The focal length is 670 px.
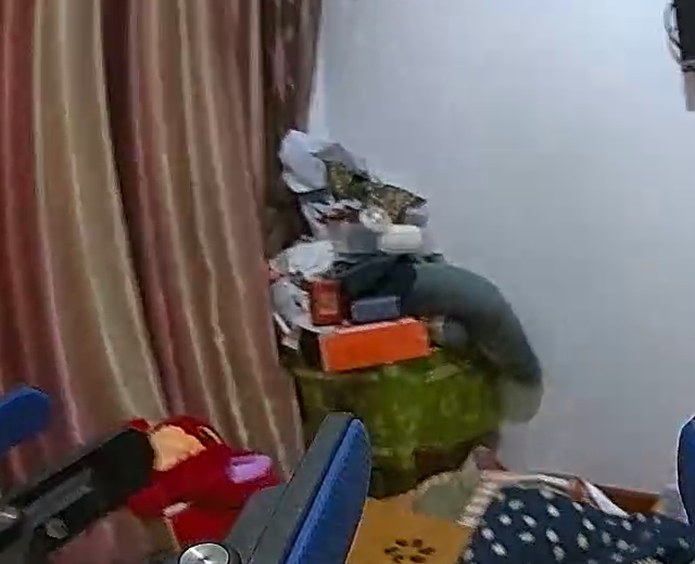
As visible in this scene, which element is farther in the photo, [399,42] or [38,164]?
[399,42]

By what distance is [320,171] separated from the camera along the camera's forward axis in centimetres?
214.0

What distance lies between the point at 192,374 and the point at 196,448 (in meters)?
0.567

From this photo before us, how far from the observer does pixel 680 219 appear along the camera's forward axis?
146.6 cm

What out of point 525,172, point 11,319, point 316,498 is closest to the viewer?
point 316,498

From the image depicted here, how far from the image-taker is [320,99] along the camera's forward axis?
2.360m

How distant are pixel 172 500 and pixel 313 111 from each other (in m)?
1.538

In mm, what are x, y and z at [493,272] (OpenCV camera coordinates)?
(420, -27, 1899)

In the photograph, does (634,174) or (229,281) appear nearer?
(634,174)

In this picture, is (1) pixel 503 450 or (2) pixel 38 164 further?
(1) pixel 503 450

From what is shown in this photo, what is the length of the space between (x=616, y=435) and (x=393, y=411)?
617 mm

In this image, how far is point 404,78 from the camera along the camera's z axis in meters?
2.066

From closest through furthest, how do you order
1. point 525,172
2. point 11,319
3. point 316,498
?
point 316,498 → point 11,319 → point 525,172

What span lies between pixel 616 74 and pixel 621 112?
101mm

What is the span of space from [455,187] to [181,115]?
838mm

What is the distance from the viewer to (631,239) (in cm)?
157.1

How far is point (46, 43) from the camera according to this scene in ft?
5.155

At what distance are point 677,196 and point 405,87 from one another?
37.48 inches

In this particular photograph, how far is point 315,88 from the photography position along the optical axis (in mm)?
2312

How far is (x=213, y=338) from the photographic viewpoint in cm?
180.5

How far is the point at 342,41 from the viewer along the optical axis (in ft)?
7.415

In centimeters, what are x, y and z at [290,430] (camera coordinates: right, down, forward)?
(-17.0, 41.1, 185.4)

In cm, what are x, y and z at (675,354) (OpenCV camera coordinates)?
(81.2, 18.6, 152.0)
